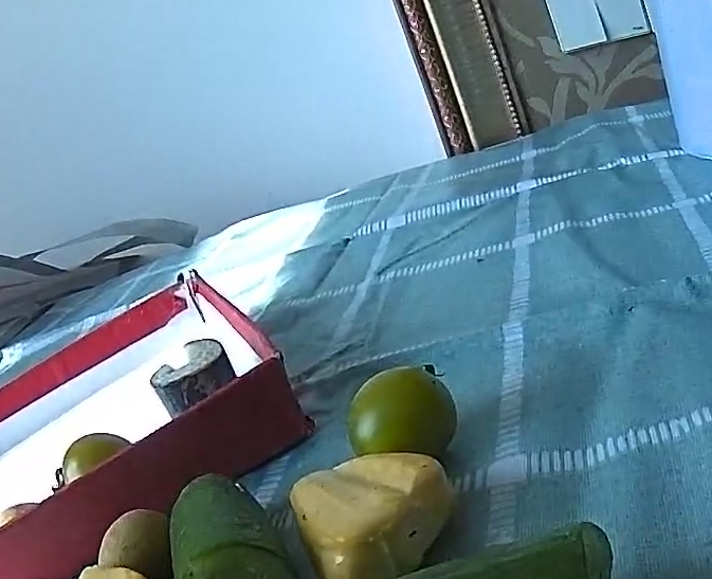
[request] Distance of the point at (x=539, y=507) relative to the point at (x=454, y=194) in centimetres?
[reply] 36.3
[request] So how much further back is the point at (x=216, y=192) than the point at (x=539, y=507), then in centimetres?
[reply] 66.2
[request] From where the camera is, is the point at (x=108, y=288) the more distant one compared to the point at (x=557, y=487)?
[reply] yes
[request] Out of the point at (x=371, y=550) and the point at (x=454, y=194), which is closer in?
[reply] point at (x=371, y=550)
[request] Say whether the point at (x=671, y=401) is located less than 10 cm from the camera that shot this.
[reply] no
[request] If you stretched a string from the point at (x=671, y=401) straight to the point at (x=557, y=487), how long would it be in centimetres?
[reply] 4.7
